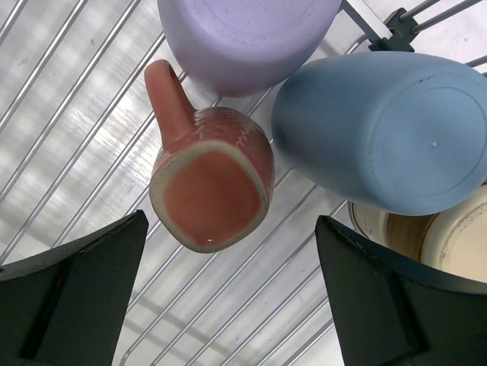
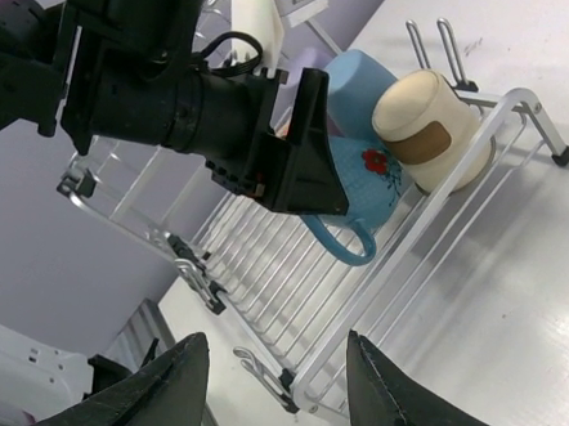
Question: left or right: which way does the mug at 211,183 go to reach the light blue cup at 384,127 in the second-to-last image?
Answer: Right.

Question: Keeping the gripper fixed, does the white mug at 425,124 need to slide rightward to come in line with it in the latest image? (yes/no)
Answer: No.

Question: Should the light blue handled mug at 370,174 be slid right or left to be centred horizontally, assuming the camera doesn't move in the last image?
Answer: Left.

